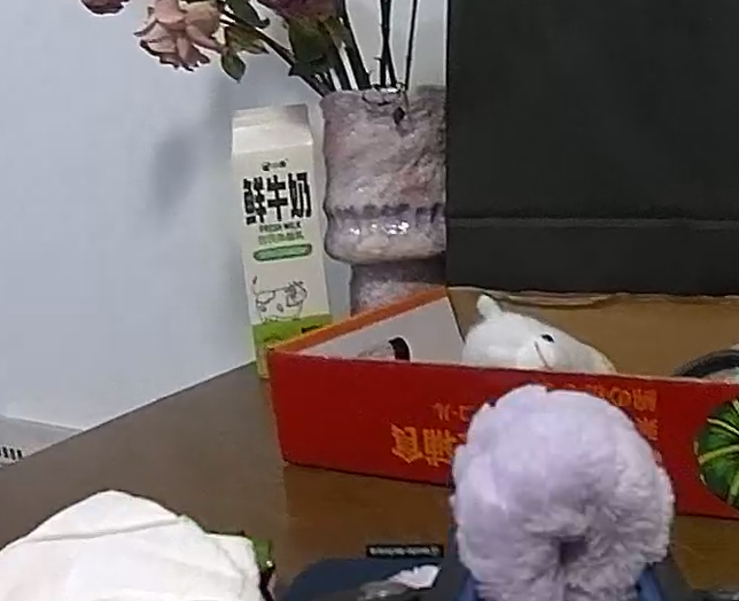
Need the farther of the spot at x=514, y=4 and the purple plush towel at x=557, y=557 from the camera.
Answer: Comparing the purple plush towel at x=557, y=557 and the spot at x=514, y=4, the more distant object is the spot at x=514, y=4.
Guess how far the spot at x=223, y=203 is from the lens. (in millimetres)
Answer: The depth of the spot at x=223, y=203 is 974 mm.
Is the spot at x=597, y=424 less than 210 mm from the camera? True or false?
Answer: true
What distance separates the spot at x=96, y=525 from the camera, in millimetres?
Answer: The camera depth at the spot at x=96, y=525 is 229 mm.
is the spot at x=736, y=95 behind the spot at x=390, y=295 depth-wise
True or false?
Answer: false
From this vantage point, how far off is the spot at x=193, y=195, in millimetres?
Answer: The z-distance from the camera to the spot at x=193, y=195 is 996 mm.
